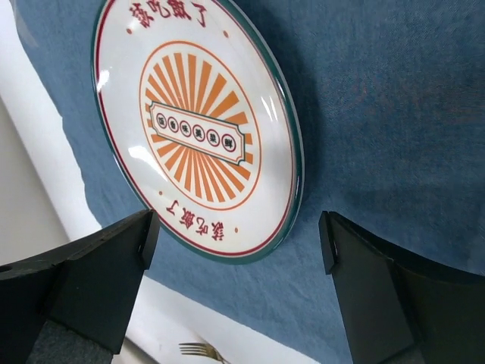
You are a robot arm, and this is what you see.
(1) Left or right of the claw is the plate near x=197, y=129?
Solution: left
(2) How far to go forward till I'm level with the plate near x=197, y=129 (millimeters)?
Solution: 81
